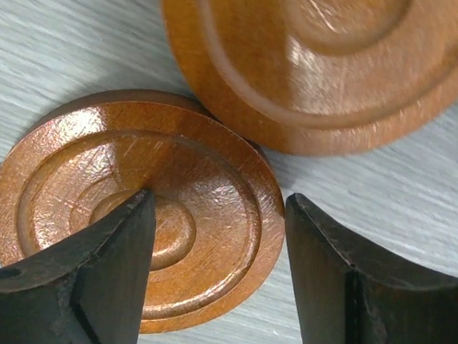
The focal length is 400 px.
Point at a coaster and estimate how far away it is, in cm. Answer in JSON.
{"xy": [126, 142], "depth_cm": 12.7}
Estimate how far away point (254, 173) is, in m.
0.137
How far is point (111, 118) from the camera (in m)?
0.124
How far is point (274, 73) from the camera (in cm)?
12.8
